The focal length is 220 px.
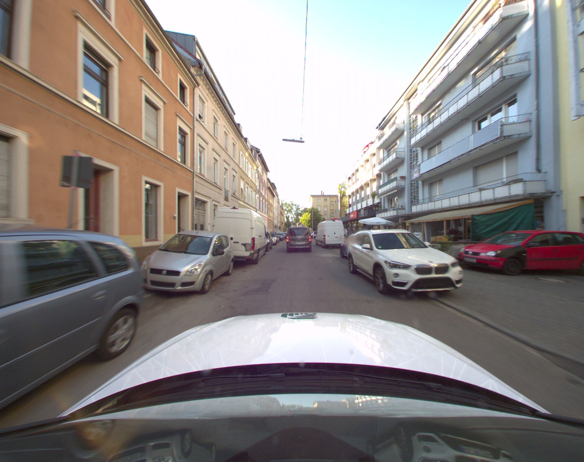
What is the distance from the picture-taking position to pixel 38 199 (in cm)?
523

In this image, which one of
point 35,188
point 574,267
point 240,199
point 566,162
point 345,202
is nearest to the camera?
point 35,188

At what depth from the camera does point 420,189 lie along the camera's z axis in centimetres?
1851

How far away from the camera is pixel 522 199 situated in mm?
10230

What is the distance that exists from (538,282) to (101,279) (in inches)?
376

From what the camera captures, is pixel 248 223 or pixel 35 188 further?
pixel 248 223

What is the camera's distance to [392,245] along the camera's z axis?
729cm

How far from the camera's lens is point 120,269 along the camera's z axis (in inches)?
112

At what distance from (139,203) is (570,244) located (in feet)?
50.0

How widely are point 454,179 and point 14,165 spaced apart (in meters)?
19.6

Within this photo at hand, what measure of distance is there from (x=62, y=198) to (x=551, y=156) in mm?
17137

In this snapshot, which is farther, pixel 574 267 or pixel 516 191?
pixel 516 191

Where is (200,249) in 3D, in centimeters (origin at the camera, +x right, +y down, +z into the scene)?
(-269, 55, 615)

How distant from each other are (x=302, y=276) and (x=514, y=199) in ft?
34.6

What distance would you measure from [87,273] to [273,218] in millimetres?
55574

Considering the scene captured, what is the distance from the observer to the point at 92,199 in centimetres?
724

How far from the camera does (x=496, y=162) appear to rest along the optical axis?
11.8 metres

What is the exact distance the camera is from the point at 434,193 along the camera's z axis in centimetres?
1723

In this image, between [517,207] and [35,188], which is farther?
[517,207]

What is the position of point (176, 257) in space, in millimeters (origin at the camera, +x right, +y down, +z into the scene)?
(-3011, 682, 5485)

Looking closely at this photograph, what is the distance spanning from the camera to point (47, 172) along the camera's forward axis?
17.7 ft

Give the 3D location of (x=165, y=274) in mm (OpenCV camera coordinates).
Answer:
(-3052, 1023, 5089)

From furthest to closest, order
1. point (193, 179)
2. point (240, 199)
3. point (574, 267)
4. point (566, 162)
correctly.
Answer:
1. point (240, 199)
2. point (193, 179)
3. point (566, 162)
4. point (574, 267)
